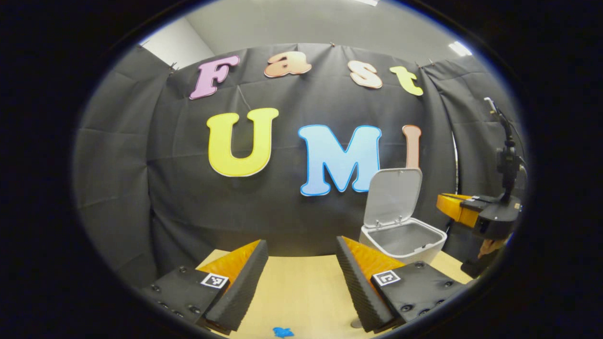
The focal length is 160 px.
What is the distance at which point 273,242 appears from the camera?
623 mm

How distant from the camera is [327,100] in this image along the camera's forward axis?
0.636 m

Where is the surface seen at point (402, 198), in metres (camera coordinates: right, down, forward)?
(0.344, 0.110, 0.432)

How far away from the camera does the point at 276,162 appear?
2.071 ft

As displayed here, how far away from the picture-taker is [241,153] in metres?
0.625

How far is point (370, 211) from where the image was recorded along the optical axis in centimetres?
42.6

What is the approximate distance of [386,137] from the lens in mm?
631

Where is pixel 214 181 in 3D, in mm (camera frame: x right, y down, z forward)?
(-397, 62, 618)

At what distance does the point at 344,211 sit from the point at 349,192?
95mm

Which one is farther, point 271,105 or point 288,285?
point 271,105

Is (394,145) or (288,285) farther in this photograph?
(394,145)

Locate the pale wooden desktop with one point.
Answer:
[299,293]

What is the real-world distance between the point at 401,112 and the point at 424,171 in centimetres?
38.0

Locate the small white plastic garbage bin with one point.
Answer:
(404, 241)

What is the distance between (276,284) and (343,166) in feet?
2.060

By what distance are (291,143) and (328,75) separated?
0.464 metres

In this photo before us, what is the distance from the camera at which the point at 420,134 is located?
630 mm

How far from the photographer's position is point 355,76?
60.9cm
